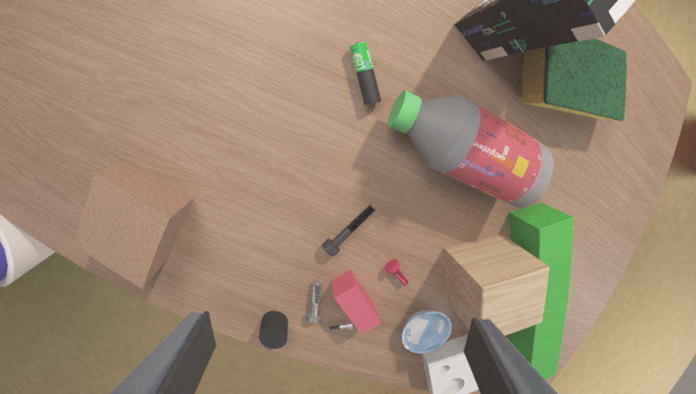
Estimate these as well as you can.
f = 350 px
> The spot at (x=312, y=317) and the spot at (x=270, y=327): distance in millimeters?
41
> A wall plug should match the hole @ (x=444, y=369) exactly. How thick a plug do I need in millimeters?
12
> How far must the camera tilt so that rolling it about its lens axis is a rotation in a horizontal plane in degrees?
16
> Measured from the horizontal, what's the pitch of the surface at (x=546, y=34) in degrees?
90
